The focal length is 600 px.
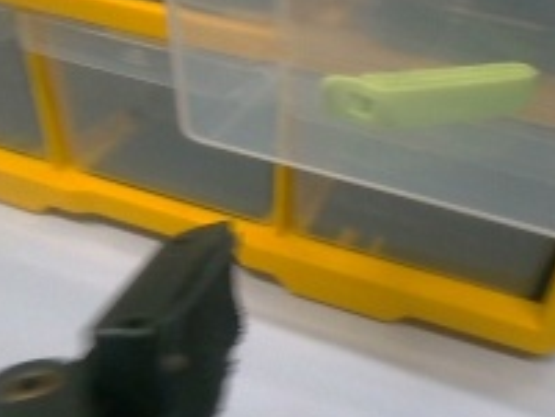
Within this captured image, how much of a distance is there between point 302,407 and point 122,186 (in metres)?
0.14

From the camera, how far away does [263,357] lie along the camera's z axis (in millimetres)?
253

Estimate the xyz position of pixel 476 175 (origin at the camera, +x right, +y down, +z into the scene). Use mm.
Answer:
(46, -8, 133)

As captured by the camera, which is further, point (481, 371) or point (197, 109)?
point (481, 371)

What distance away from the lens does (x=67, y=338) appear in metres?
0.26

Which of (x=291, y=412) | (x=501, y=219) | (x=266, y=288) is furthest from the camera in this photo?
(x=266, y=288)

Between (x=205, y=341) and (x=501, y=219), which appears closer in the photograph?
(x=205, y=341)

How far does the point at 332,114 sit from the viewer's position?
14.0 centimetres

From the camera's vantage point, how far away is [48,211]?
1.080 feet

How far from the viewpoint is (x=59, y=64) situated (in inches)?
11.02

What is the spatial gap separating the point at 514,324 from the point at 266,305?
11.0 cm

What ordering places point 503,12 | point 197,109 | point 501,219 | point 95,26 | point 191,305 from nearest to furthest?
point 191,305 → point 503,12 → point 501,219 → point 197,109 → point 95,26

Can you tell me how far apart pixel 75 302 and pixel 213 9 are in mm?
180

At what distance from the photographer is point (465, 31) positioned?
0.12 metres

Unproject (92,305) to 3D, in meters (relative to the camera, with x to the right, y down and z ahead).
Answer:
(-0.081, 0.043, 0.275)

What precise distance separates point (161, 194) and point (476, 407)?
17.6 cm

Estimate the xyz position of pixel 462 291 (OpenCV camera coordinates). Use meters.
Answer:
(0.080, 0.036, 0.250)

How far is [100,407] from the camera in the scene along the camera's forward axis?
0.07 metres

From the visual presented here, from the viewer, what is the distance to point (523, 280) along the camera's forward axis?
242mm

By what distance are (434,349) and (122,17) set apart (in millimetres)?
187

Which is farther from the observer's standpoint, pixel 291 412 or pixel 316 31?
pixel 291 412

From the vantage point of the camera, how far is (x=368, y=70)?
0.429ft

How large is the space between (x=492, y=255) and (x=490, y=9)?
150 millimetres
